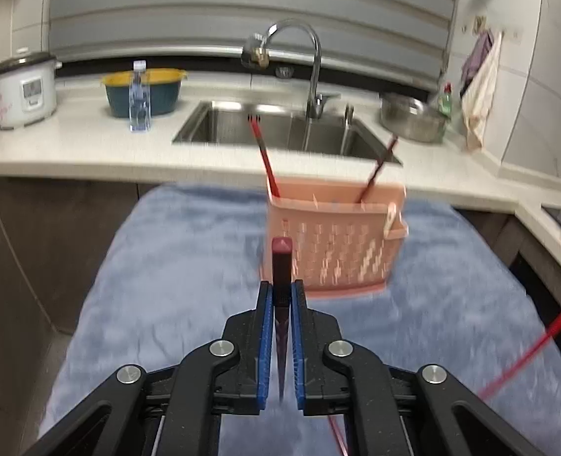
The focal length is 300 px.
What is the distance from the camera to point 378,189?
0.393m

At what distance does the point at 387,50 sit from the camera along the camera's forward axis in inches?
39.18

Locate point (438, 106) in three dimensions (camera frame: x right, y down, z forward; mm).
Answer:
(628, -474, 1021)

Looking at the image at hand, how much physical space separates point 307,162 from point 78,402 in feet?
1.969

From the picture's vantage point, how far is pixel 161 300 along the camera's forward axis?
36.9cm

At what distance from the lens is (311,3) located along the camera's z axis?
879mm

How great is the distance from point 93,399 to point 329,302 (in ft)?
1.224

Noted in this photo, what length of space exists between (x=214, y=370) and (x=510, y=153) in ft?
3.476

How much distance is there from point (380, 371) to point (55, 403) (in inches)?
13.65

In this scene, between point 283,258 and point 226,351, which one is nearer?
point 226,351

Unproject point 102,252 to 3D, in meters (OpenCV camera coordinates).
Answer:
(-0.463, 0.069, 0.697)

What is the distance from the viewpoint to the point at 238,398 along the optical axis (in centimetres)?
6.3

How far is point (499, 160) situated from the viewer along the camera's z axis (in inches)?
30.74

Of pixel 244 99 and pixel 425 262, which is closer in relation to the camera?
pixel 425 262

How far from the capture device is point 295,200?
38.6 centimetres

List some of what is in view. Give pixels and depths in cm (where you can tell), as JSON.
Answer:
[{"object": "blue cloth", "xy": [181, 264], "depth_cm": 42.7}, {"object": "dark red chopstick", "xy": [281, 264], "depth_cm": 11.5}, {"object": "bottle", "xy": [139, 97], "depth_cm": 65.4}, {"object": "rice cooker", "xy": [23, 92]}, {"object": "sink", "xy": [280, 129], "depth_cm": 103.3}, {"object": "pink perforated utensil basket", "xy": [332, 243], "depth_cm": 35.7}]

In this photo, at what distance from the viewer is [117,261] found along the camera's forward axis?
1.364 ft
